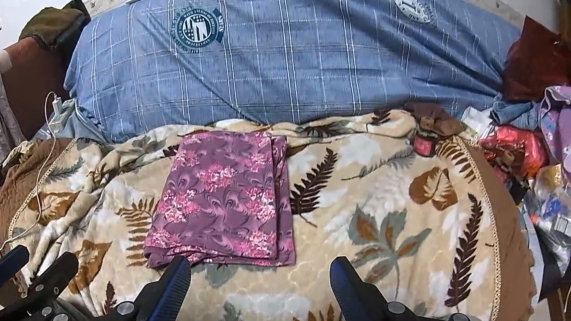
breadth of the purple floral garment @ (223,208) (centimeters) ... 21.8
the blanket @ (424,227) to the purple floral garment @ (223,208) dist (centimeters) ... 33.6
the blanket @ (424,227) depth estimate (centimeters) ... 33.9
